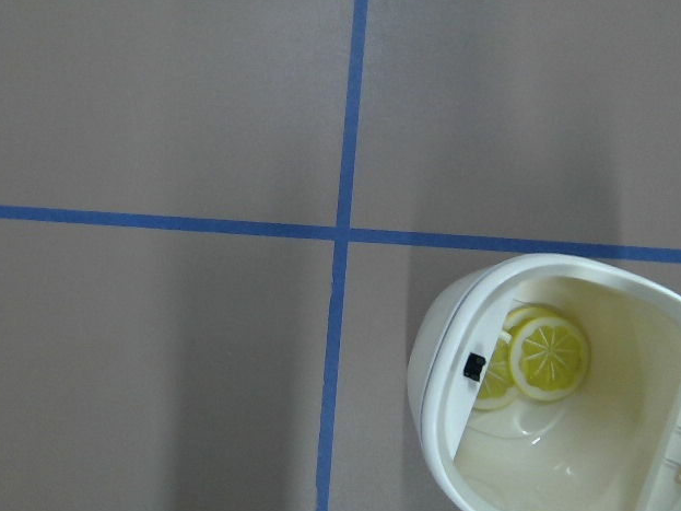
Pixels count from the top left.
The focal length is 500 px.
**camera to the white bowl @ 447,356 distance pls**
23.3 cm

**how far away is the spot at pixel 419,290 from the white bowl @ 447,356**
13.8 cm

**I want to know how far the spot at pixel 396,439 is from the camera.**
36.4 cm

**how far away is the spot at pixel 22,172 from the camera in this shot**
38.3 cm

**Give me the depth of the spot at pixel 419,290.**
36.9 cm

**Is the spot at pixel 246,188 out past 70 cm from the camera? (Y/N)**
N

